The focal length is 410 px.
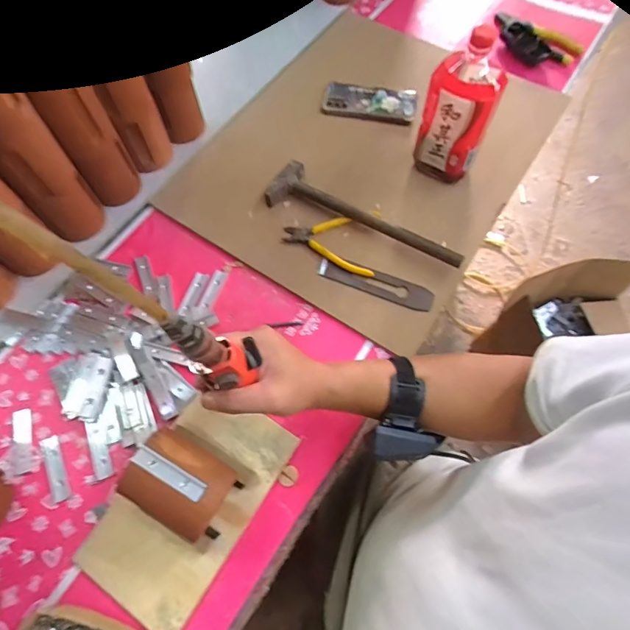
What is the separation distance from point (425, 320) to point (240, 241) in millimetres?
297

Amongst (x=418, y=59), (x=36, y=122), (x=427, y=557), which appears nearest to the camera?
(x=427, y=557)

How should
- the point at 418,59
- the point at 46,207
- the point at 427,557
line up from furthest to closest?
the point at 418,59 → the point at 46,207 → the point at 427,557

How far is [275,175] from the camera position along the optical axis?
64.8 cm

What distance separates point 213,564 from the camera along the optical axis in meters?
0.46

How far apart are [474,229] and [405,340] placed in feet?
0.77

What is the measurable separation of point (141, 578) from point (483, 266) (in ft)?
3.86

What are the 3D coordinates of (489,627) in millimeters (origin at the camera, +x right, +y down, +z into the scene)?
(105, 188, 249)

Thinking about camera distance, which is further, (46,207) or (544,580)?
(46,207)

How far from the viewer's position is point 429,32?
31.70 inches

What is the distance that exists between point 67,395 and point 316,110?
585mm

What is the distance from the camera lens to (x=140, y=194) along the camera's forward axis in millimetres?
661

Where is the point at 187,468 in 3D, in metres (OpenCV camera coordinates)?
(-0.132, 0.158, 0.427)

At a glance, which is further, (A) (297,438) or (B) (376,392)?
(A) (297,438)

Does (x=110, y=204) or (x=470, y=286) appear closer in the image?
(x=110, y=204)

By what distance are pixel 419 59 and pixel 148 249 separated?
0.60 metres

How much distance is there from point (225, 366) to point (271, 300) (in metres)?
0.26

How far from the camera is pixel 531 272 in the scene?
123.9 cm

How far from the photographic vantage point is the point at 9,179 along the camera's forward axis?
49.4 cm

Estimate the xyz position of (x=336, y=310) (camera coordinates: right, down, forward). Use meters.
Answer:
(0.031, -0.007, 0.588)

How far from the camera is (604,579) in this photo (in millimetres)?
209

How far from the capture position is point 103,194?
24.57 inches

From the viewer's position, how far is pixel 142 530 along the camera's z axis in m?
0.47
